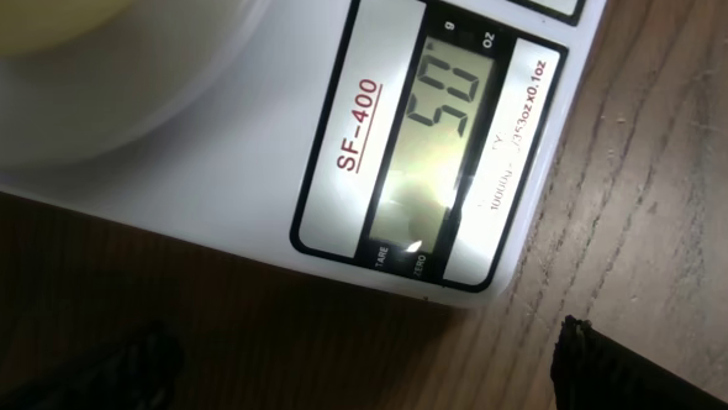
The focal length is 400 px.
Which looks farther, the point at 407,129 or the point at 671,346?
the point at 671,346

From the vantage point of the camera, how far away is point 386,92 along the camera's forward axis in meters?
0.10

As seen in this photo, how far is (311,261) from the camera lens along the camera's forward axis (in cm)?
10.2

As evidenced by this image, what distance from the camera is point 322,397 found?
0.13 meters

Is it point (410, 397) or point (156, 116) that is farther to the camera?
point (410, 397)

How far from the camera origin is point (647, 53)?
0.382 ft

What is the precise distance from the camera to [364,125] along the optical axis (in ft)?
0.32

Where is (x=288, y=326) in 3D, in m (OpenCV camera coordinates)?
(-0.024, 0.038, 0.127)

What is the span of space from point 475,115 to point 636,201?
0.06m

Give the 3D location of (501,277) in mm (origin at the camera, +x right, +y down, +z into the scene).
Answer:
(38, 20, 109)

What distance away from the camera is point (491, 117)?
0.10 metres

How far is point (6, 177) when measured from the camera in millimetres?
96

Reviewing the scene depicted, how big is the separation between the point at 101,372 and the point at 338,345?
0.230 feet

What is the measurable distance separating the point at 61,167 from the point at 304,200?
0.190 ft

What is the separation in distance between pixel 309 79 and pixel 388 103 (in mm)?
20

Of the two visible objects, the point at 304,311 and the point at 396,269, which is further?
the point at 304,311

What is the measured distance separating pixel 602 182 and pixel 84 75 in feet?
0.45

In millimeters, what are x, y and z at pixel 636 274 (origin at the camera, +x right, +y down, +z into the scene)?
(87, 22, 126)

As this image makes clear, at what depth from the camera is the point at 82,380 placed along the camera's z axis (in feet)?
0.22

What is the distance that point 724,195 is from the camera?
0.401 ft

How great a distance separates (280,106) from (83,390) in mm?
67
